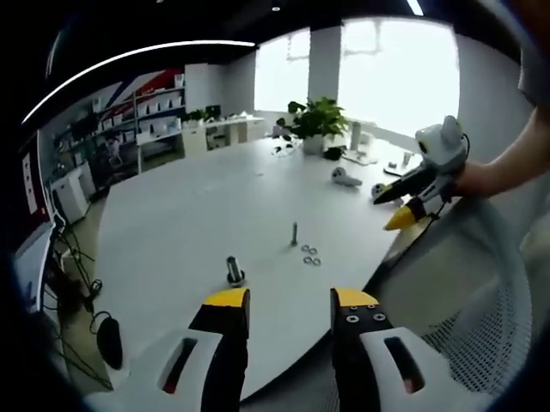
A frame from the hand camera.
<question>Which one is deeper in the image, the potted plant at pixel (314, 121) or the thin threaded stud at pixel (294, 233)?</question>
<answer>The potted plant.</answer>
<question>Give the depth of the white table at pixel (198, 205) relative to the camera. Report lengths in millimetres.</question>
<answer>544 mm.</answer>
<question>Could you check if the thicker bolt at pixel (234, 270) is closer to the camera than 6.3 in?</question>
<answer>Nope.</answer>
